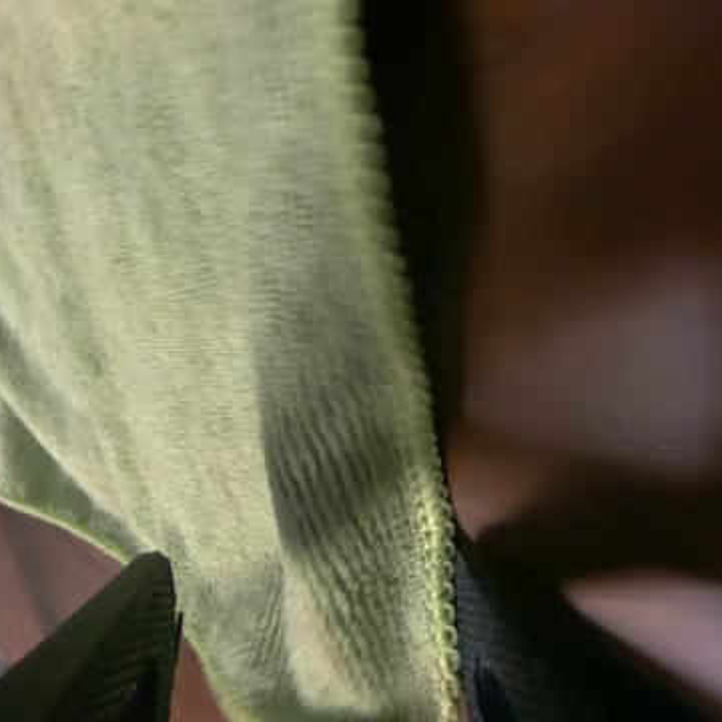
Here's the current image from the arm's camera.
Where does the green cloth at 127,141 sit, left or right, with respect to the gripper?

left

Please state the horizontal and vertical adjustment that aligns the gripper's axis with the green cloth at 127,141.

1.5 in to the left, 2.2 in up

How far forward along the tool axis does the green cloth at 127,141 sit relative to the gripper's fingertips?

2.6 in

